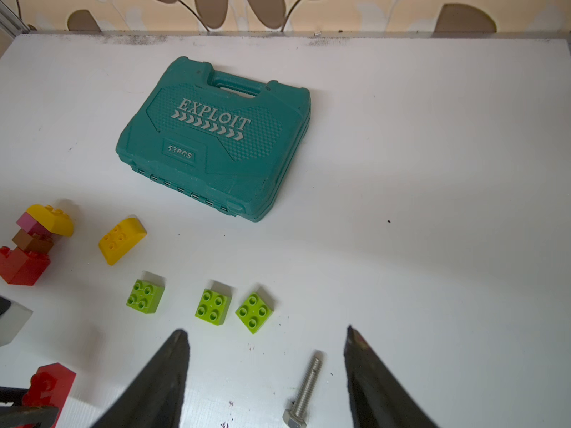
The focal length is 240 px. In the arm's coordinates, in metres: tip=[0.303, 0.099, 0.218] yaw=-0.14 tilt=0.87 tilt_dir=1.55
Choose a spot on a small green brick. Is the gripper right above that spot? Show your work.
Small green brick: pixel (147, 293)
Where the gripper would land: (290, 328)
Offset right in the picture ≈ -0.181 m
Offset up in the picture ≈ 0.036 m
Picture right, in the arm's axes = (cos(yaw), sin(yaw)) = (cos(-0.14), sin(-0.14)) = (0.990, -0.140)
Picture up, in the arm's axes = (-sin(yaw), cos(yaw)) = (0.140, 0.990)
Move = offset right × picture right + offset up × picture up = -0.181 × (0.990, -0.140) + 0.036 × (0.140, 0.990) = (-0.174, 0.061) m
Goal = tip + move = (0.303, 0.099) + (-0.174, 0.061) = (0.129, 0.160) m
Length of the move = √((-0.174)² + 0.061²) = 0.184 m
Lined up (within 0.02 m)? 0.184 ≥ 0.02, so no
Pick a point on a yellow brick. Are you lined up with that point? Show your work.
Yellow brick: pixel (125, 235)
Where the gripper would land: (290, 328)
Offset right in the picture ≈ -0.226 m
Offset up in the picture ≈ 0.108 m
Picture right, in the arm's axes = (cos(yaw), sin(yaw)) = (cos(-0.14), sin(-0.14)) = (0.990, -0.140)
Picture up, in the arm's axes = (-sin(yaw), cos(yaw)) = (0.140, 0.990)
Move = offset right × picture right + offset up × picture up = -0.226 × (0.990, -0.140) + 0.108 × (0.140, 0.990) = (-0.209, 0.139) m
Goal = tip + move = (0.303, 0.099) + (-0.209, 0.139) = (0.094, 0.238) m
Length of the move = √((-0.209)² + 0.139²) = 0.251 m
Lined up (within 0.02 m)? 0.251 ≥ 0.02, so no
